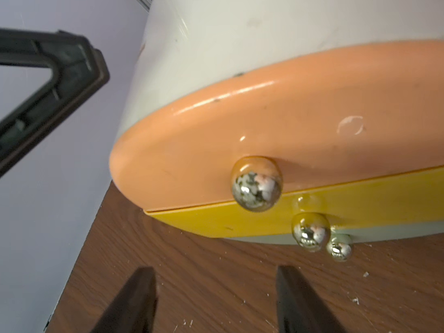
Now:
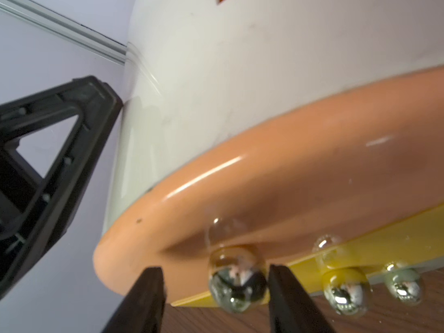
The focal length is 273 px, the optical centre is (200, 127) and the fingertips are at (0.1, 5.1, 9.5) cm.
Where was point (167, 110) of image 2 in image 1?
[255, 13]
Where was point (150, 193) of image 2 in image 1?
[240, 77]
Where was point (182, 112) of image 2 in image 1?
[275, 18]
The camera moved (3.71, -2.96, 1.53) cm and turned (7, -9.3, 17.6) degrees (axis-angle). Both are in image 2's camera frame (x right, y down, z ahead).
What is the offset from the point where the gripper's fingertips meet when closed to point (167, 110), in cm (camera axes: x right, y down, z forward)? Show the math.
In image 1: (255, 13)
Lens distortion: small
Without the rotation = (255, 13) rotated by (-7, 9.3, -17.6) degrees = (266, 29)
Disparity in x = 266 - 167 = 99 px
Pixels from centre = 266 - 200 = 66 px
Depth = (focal length · move right - pixels from centre · move ahead) / disparity = (273 · 3.71 - 66 · 1.53) / 99 = (1012.83 - 100.98) / 99 = 911.85 / 99 = 9.2 cm
Right of the camera = (x - centre x) · depth / focal length = (167 - 200) · 9.2 / 273 = -1.1 cm
Down from the camera = (y - centre y) · depth / focal length = (110 - 127) · 9.2 / 273 = -0.6 cm
From the fingertips = (right, down, depth) - fingertips = (-1.1, -0.6, 9.2) - (0.1, 5.1, 9.5) = (-1.2, -5.7, -0.3) cm
If I closed now, would that point be between the fingertips? no
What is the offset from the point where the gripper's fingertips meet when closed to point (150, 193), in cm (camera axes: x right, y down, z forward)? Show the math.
In image 1: (240, 77)
Lens distortion: small
Without the rotation = (240, 77) rotated by (-7, 9.3, -17.6) degrees = (273, 93)
Disparity in x = 273 - 150 = 123 px
Pixels from centre = 273 - 200 = 73 px
Depth = (focal length · move right - pixels from centre · move ahead) / disparity = (273 · 3.71 - 73 · 1.53) / 123 = (1012.83 - 111.69) / 123 = 901.14 / 123 = 7.3 cm
Right of the camera = (x - centre x) · depth / focal length = (150 - 200) · 7.3 / 273 = -1.3 cm
Down from the camera = (y - centre y) · depth / focal length = (193 - 127) · 7.3 / 273 = 1.8 cm
From the fingertips = (right, down, depth) - fingertips = (-1.3, 1.8, 7.3) - (0.1, 5.1, 9.5) = (-1.4, -3.3, -2.2) cm
If I closed now, would that point be between the fingertips? no
